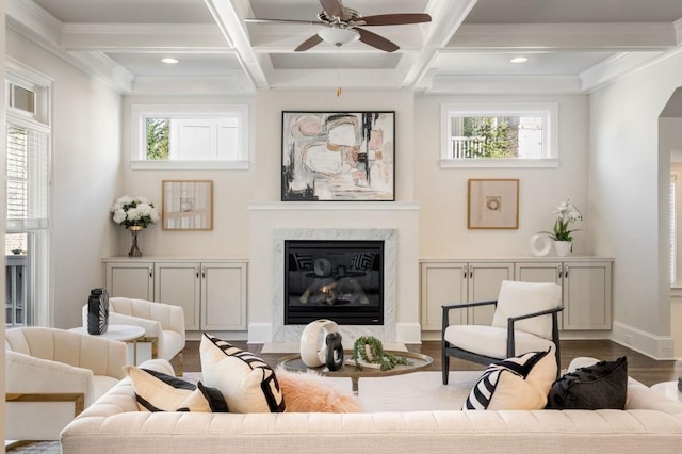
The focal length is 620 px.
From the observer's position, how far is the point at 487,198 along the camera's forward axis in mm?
6941

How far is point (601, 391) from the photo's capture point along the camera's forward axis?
6.63 ft

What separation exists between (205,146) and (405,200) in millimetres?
2380

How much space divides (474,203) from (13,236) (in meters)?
4.59

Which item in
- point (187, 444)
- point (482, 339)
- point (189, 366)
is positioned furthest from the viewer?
point (189, 366)

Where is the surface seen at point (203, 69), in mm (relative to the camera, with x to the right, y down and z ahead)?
(-1427, -1625, 6383)

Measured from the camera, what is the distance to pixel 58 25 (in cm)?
482

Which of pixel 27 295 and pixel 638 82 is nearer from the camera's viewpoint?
pixel 27 295

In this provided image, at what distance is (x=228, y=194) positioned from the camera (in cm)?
691

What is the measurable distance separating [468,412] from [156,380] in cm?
108

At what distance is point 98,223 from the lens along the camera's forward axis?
20.3 feet

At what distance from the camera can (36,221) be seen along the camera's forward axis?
16.1 ft

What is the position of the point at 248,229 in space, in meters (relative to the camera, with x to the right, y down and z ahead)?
(-1.03, 0.03, 6.87)

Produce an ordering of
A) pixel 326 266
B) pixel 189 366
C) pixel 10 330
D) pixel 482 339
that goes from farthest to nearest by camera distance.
pixel 326 266, pixel 189 366, pixel 482 339, pixel 10 330

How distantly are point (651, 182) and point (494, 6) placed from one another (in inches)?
94.7

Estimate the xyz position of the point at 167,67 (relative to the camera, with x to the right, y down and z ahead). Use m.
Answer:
(-1.76, -1.62, 6.29)

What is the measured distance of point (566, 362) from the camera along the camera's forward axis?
5605mm

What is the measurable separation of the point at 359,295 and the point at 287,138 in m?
1.79

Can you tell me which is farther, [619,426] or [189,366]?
[189,366]

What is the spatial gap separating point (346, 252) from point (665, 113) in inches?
126

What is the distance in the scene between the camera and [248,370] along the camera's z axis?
2.03 metres

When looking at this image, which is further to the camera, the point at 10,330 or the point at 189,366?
the point at 189,366

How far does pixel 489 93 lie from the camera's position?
22.2 ft
